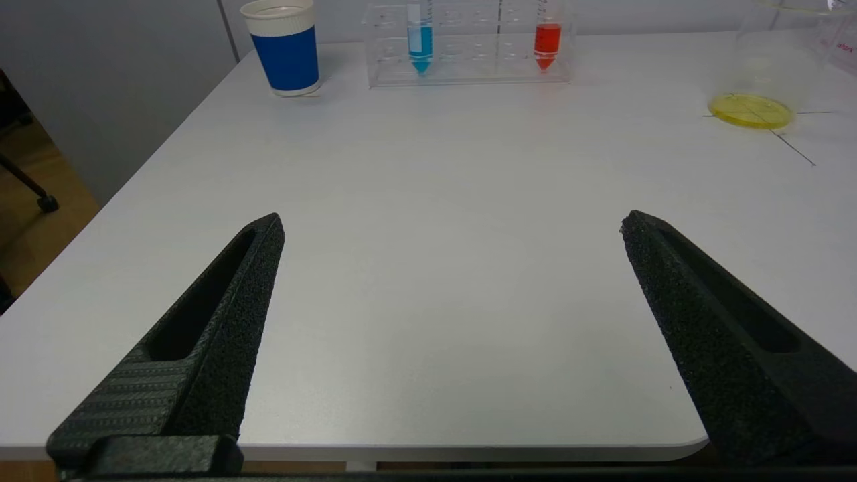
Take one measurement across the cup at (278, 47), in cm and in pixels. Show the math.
Physical size: about 6.7 cm
Edge pixels: (255, 49), (316, 45)
Apparent size = sqrt((316 - 255)^2 + (49 - 45)^2) = 61 px
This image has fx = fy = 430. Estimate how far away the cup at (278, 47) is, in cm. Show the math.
Depth = focal length * physical size / apparent size = 430 * 6.7 / 61 = 47.2 cm
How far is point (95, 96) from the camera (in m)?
0.799
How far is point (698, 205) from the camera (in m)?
0.335
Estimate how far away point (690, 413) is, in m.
0.214
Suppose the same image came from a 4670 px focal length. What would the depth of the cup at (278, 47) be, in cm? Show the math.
Depth = focal length * physical size / apparent size = 4670 * 6.7 / 61 = 512.9 cm
